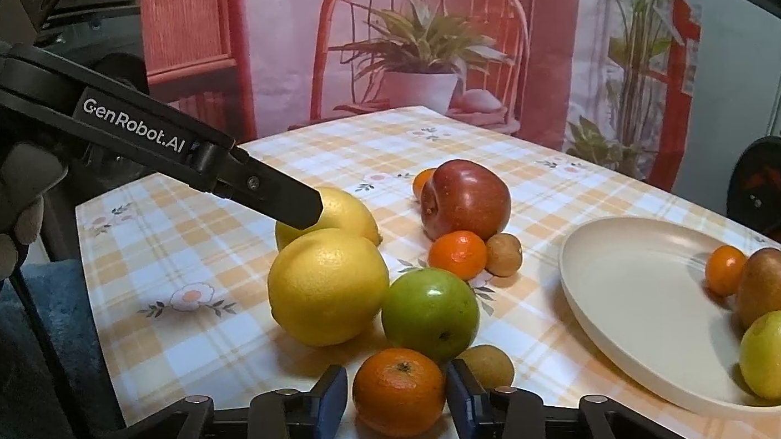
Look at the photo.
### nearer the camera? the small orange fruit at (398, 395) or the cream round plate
The small orange fruit, by the look of it.

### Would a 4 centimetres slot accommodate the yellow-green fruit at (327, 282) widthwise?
no

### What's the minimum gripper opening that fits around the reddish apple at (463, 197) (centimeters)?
6.2 centimetres wide.

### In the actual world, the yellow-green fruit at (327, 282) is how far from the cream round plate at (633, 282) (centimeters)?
Around 20.0 centimetres, point to point.

